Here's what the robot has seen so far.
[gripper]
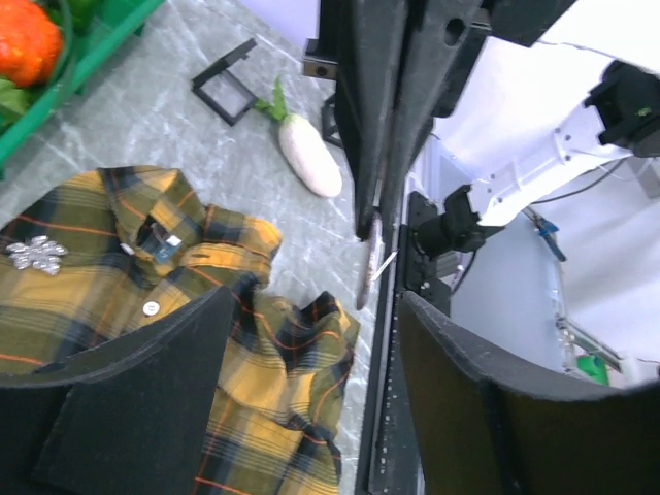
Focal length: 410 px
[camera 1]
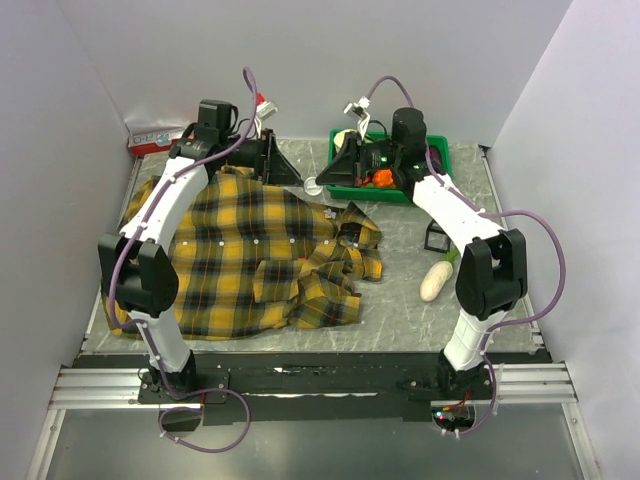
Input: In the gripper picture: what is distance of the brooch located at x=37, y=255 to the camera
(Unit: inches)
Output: 13.4
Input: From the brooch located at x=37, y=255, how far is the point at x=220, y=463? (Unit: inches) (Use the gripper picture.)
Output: 9.7
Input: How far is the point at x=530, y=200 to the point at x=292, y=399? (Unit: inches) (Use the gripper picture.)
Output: 15.1
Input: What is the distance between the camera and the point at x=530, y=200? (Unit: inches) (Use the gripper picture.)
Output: 20.4
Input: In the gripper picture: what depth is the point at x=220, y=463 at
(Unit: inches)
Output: 14.5
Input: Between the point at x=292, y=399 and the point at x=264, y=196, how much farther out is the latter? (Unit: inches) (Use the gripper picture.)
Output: 5.4
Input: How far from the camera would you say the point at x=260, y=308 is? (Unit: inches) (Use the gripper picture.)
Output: 15.4
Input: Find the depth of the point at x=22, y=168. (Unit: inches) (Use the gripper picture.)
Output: 14.6
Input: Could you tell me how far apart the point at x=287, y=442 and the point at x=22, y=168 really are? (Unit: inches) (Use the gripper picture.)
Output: 14.1
